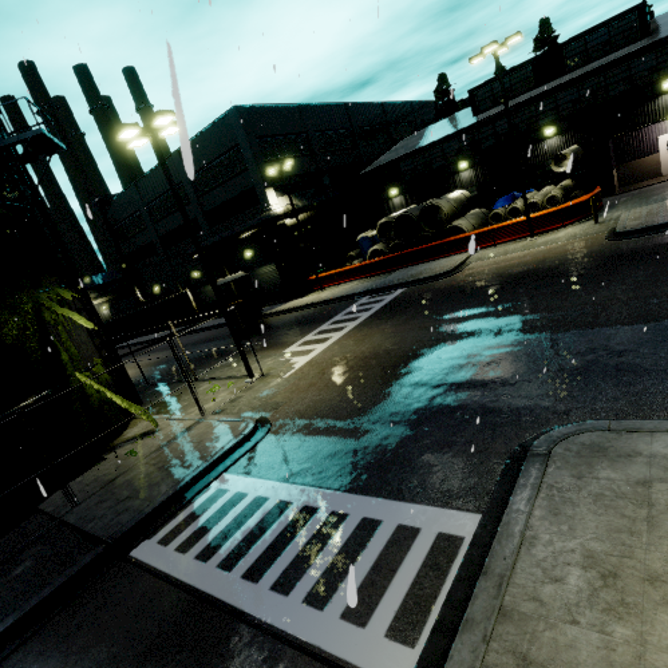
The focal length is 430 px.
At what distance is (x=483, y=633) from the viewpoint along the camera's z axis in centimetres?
459

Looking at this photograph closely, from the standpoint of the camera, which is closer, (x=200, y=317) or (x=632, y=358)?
(x=632, y=358)

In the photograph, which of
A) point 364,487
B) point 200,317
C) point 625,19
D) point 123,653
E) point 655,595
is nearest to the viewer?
point 655,595

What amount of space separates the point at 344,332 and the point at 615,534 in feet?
50.8

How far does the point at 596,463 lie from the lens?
6668mm

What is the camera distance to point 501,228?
26972mm

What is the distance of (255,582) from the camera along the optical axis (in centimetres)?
666

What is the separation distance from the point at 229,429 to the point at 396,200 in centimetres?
3123

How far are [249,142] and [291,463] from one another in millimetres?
29670

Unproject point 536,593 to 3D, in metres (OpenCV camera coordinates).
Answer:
(2.29, 2.98, 4.91)

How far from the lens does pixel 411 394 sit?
38.2 ft

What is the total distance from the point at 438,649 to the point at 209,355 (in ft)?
77.0

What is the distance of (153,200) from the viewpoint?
4195cm

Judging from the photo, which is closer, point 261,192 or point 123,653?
point 123,653

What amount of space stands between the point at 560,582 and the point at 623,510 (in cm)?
146

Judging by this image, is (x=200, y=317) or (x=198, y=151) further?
(x=200, y=317)

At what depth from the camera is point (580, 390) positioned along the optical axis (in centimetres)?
928

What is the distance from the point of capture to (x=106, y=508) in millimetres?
10227

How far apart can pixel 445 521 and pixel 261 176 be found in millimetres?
31945

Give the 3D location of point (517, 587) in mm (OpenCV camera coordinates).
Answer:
(2141, 2991, 5057)

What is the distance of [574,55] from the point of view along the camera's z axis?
3206 centimetres

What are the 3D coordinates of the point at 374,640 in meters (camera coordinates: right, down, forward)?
(0.49, 3.83, 5.16)

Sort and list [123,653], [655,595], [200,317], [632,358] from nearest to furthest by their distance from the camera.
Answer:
[655,595]
[123,653]
[632,358]
[200,317]
